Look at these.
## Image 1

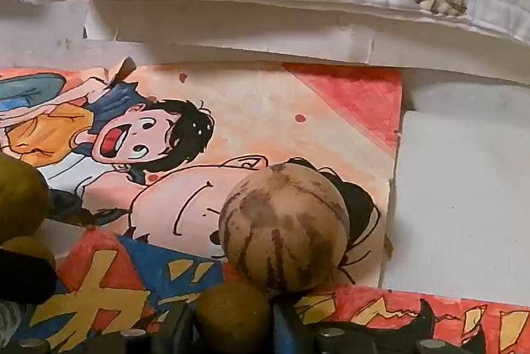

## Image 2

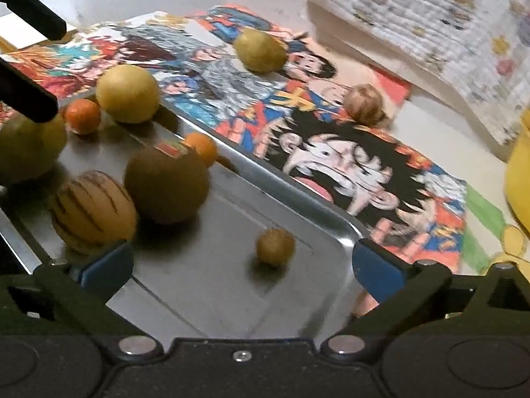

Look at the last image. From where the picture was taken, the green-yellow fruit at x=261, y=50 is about 44 centimeters away.
